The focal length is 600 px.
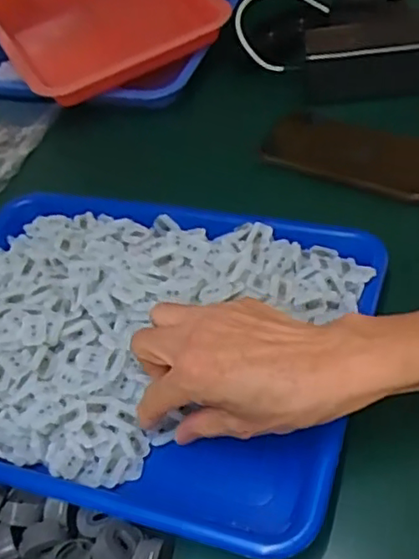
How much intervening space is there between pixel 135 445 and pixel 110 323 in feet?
0.292

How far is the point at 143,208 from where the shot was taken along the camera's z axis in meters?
0.509

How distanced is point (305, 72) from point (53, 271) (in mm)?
326

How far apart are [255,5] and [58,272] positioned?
38.7 centimetres

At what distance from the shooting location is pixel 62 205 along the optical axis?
53.2cm

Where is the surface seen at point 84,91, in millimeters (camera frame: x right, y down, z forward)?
(-124, -186, 638)

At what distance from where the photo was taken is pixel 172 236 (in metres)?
0.449

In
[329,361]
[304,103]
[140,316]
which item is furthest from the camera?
[304,103]

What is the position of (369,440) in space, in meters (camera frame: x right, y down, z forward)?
(0.096, 0.097, 0.351)

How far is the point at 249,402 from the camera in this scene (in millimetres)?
314

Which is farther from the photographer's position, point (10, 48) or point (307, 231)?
point (10, 48)

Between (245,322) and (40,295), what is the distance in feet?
0.571

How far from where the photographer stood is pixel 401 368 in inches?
12.00

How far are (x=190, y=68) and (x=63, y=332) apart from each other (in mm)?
362

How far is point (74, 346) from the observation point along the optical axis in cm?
41.4

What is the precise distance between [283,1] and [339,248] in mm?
344

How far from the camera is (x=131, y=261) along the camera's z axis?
44.7cm

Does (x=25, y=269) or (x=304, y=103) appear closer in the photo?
(x=25, y=269)

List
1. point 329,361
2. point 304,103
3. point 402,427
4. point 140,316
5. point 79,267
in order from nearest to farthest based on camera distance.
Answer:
point 329,361, point 402,427, point 140,316, point 79,267, point 304,103

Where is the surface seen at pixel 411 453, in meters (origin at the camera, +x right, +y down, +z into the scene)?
(0.120, 0.103, 0.345)

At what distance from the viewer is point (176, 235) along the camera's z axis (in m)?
0.449

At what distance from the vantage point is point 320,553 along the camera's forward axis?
0.323 meters

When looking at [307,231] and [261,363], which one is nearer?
[261,363]
